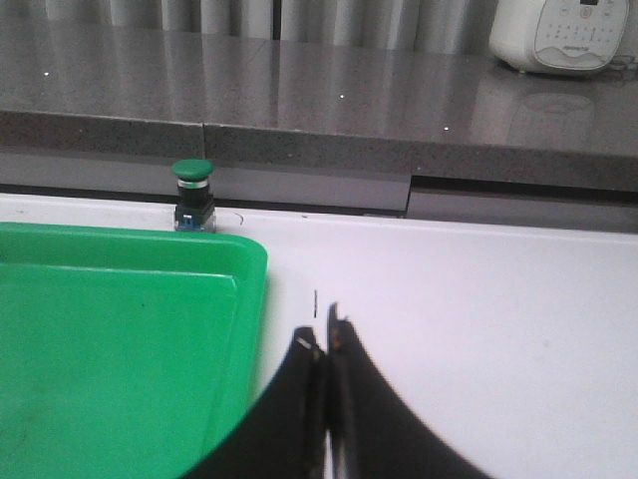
Question: On which side should I place a label so it stays clear of the green button located at [193, 169], right or left?
Answer: right

Question: Which side of centre, right or left, is the only one the part of the green tray located at [130, 326] is absent from?
Answer: right

